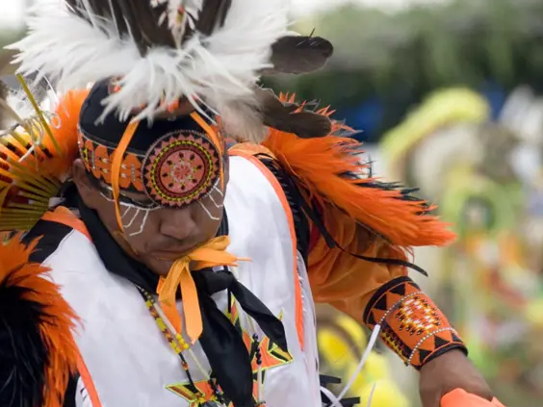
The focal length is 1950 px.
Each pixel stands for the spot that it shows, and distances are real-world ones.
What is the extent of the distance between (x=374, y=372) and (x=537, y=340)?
235 inches

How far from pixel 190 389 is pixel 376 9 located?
15095 millimetres

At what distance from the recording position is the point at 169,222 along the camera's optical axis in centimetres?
381

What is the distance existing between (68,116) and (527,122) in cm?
1422

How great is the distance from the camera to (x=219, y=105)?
3.67m

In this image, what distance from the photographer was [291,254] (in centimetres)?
461

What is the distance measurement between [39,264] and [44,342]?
248mm

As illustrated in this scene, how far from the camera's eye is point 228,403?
410 cm

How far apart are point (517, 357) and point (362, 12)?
18.4 ft

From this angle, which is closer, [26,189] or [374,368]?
[26,189]

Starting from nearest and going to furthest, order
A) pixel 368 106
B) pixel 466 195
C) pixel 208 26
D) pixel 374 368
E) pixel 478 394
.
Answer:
pixel 208 26, pixel 478 394, pixel 374 368, pixel 466 195, pixel 368 106

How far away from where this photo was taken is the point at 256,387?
423 cm

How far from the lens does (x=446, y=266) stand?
13.5 meters

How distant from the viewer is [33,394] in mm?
3644

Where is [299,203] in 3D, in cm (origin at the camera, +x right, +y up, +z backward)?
(7, 0, -471)

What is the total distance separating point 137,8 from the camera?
3.50 meters

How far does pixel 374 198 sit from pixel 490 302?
9420mm

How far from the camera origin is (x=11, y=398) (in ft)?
11.8

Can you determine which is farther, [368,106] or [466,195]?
[368,106]

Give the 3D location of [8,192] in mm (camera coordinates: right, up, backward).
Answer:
(-561, 23, -4154)

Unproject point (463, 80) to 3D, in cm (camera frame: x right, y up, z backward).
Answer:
(183, 118, -1868)

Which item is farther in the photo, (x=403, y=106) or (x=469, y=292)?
(x=403, y=106)

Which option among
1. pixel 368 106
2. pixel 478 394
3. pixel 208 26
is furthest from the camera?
pixel 368 106
